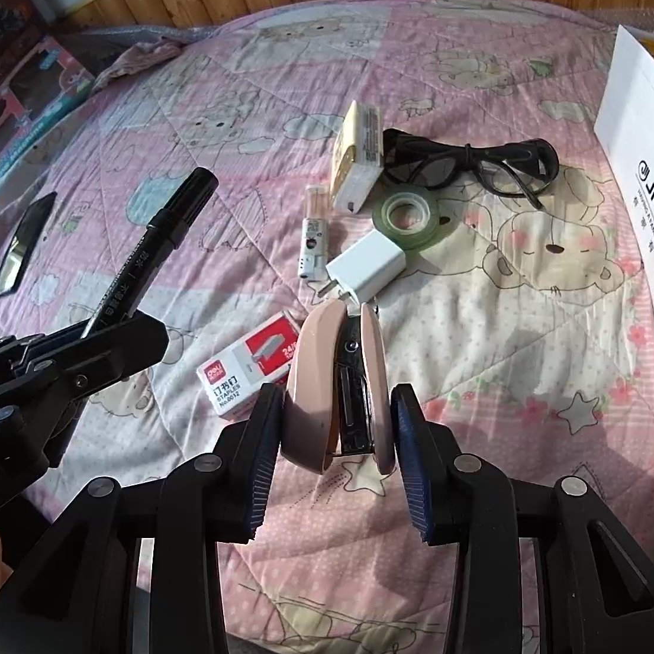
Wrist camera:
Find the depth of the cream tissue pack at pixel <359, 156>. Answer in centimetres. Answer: The camera is 22.5 centimetres from the cream tissue pack at pixel <359, 156>.
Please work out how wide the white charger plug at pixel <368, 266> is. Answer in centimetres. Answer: I'd say 4.5 centimetres.
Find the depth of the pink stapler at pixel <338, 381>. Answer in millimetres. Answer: About 115 millimetres from the camera.
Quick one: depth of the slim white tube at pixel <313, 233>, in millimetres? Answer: I'd say 253 millimetres.
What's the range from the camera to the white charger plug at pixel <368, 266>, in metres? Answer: Somewhere near 0.222 metres.
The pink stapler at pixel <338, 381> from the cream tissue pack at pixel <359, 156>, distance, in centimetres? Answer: approx 16.3 centimetres
